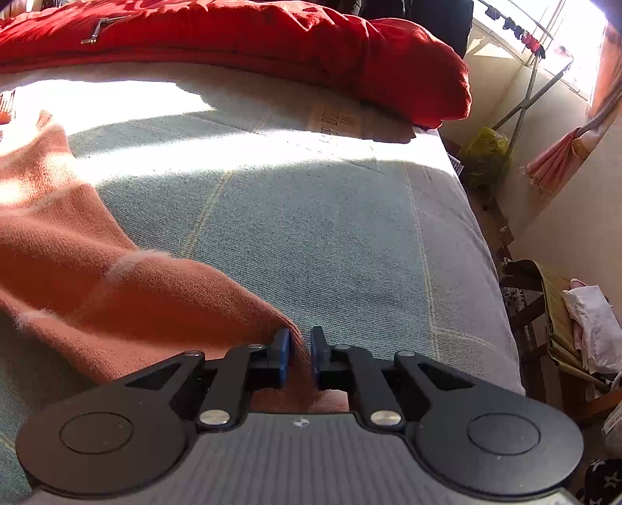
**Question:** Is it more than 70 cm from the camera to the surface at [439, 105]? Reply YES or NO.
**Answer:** NO.

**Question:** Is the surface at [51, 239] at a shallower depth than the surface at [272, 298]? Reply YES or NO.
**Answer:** YES.

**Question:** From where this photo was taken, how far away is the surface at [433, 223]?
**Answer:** 29.8 cm.

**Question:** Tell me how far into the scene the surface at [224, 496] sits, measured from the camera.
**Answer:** 3.6 cm.

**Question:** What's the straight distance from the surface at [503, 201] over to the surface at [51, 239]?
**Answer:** 191.6 cm.

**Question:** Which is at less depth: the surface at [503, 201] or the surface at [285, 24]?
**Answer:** The surface at [285, 24].

